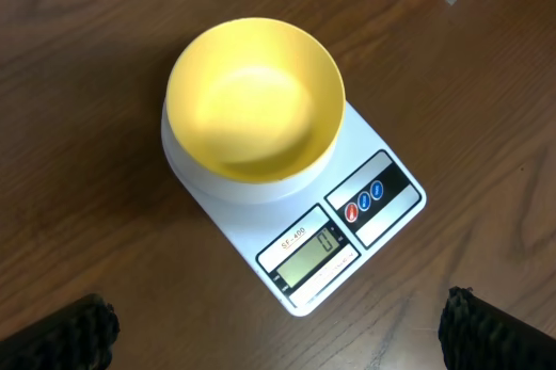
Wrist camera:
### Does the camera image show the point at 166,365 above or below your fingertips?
below

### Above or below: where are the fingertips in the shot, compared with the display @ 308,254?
below

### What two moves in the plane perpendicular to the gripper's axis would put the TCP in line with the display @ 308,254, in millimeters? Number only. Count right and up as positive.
[23, -93]

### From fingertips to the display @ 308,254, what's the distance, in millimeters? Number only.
182

